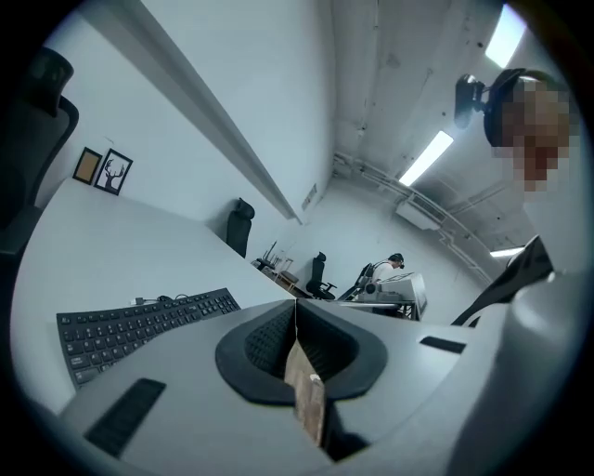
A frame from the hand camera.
> How do the surface at (312, 106) and the surface at (228, 138) compare, which is closer to the camera?
The surface at (228, 138)
> Give an estimate of the distance between the surface at (340, 147) and the surface at (353, 121).
2.2 feet
> Give me the depth of the surface at (353, 121).
5.4 feet
> I'm checking: the surface at (334, 248) further than 20 feet from the camera?
Nope
> Tell me the distance from the camera to the surface at (340, 147).
7.6 feet
> The surface at (313, 112): less than 9 feet from camera?
Yep
